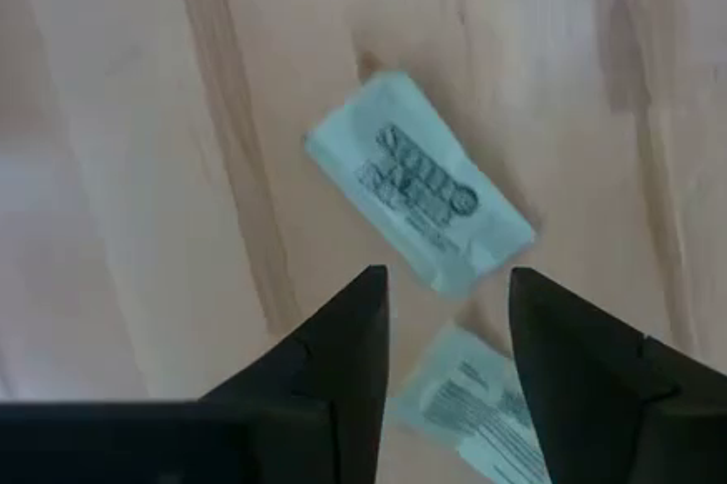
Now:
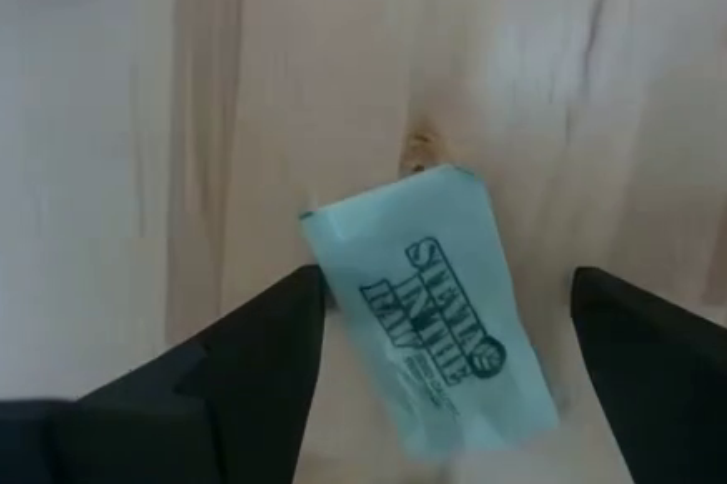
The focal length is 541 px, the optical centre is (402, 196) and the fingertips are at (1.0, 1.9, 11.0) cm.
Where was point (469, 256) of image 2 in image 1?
[426, 129]
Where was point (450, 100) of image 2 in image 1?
[377, 29]
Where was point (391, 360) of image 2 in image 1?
[395, 221]
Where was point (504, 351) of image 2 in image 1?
[475, 193]
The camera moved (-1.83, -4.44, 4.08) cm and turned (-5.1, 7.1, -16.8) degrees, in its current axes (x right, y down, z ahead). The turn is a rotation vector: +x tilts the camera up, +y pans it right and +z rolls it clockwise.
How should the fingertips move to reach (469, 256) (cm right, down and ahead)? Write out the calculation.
Match in image 1: (426, 129)
Lens distortion: small
Corrected for the turn = (426, 129) rotated by (5.1, -7.1, 16.8) degrees = (385, 80)
Parallax in y = 80 - 256 = -176 px
Pixels from centre = 80 - 196 = -116 px
Depth = (focal length * move down - pixels from centre * move ahead) / parallax = (541 * (-4.44) - (-116) * 4.08) / (-176) = (-2402.04 - (-473.28)) / (-176) = -1928.76 / (-176) = 11.0 cm
Right of the camera = (x - centre x) * depth / focal length = (469 - 402) * 11.0 / 541 = 1.4 cm
Down from the camera = (y - centre y) * depth / focal length = (256 - 196) * 11.0 / 541 = 1.2 cm
Offset = (right, down, depth) - fingertips = (1.4, 1.2, 11.0) - (1.0, 1.9, 11.0) = (0.4, -0.7, 0.0) cm
Between the fingers? yes
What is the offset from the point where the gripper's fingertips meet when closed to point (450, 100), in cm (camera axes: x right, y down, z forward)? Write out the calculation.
Match in image 1: (377, 29)
Lens distortion: small
Corrected for the turn = (377, 29) rotated by (5.1, -7.1, 16.8) degrees = (367, -36)
Parallax in y = -36 - 100 = -136 px
Pixels from centre = -36 - 196 = -232 px
Depth = (focal length * move down - pixels from centre * move ahead) / parallax = (541 * (-4.44) - (-232) * 4.08) / (-136) = (-2402.04 - (-946.56)) / (-136) = -1455.48 / (-136) = 10.7 cm
Right of the camera = (x - centre x) * depth / focal length = (450 - 402) * 10.7 / 541 = 0.9 cm
Down from the camera = (y - centre y) * depth / focal length = (100 - 196) * 10.7 / 541 = -1.9 cm
Offset = (right, down, depth) - fingertips = (0.9, -1.9, 10.7) - (1.0, 1.9, 11.0) = (-0.1, -3.8, -0.3) cm
Between the fingers? no
